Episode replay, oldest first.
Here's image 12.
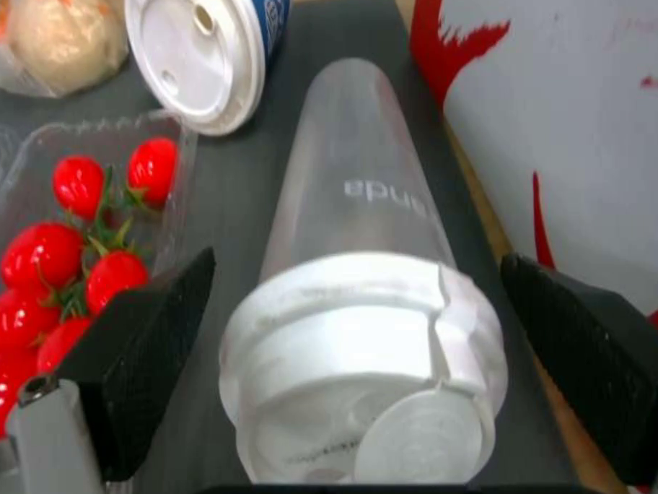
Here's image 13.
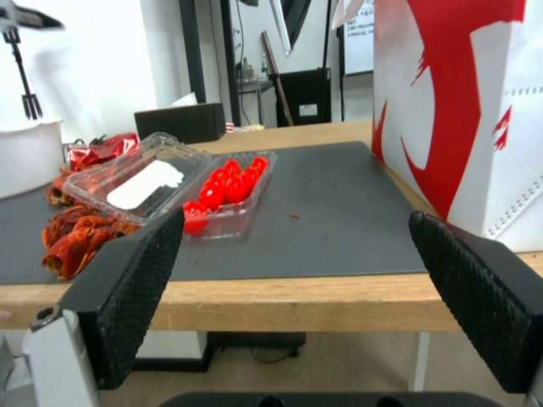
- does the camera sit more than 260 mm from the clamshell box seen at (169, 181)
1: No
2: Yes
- 2: Yes
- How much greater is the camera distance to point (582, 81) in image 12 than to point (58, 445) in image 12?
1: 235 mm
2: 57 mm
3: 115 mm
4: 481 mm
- 2: 57 mm
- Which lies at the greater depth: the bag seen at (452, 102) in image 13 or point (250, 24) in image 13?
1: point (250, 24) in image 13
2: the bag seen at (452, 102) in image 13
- 1: point (250, 24) in image 13
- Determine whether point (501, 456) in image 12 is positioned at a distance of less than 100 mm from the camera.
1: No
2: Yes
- 1: No
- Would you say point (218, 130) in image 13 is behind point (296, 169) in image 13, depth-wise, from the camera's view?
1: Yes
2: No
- 1: Yes
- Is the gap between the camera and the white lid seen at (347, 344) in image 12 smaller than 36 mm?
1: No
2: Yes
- 1: No
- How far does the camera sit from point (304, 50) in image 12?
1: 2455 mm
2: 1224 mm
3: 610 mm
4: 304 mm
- 4: 304 mm
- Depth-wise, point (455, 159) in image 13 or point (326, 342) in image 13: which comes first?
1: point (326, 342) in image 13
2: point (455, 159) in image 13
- 2: point (455, 159) in image 13
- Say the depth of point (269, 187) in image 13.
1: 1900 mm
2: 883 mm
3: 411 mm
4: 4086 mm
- 3: 411 mm
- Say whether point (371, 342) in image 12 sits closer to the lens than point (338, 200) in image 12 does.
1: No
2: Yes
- 2: Yes
